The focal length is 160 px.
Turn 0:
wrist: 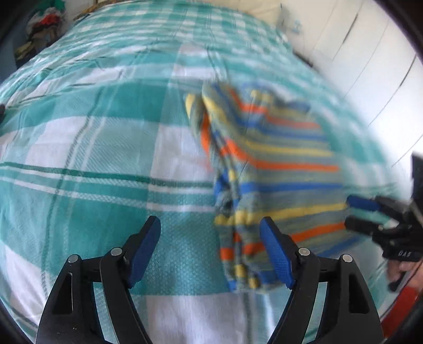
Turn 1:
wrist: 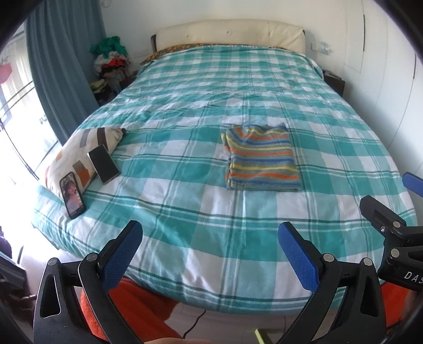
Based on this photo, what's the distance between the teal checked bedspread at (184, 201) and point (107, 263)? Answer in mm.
Roughly 322 mm
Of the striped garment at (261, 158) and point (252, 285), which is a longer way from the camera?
The striped garment at (261, 158)
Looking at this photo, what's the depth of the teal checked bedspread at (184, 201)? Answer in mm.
Roughly 383 mm
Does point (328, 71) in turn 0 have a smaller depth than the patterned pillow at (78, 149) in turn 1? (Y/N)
N
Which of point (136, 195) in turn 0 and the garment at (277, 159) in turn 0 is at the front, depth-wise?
Point (136, 195) in turn 0
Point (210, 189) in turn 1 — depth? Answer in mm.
Roughly 398 mm
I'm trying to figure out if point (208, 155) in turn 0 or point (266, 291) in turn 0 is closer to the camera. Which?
Point (266, 291) in turn 0
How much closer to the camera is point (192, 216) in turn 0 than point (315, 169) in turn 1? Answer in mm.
262 mm
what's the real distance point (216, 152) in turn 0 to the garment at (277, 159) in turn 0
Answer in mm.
Roughly 74 mm
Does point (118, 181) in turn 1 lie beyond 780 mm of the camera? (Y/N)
N
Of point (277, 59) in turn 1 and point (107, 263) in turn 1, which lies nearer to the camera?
Point (107, 263) in turn 1
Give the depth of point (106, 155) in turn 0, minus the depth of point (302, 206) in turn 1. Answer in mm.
-194 mm
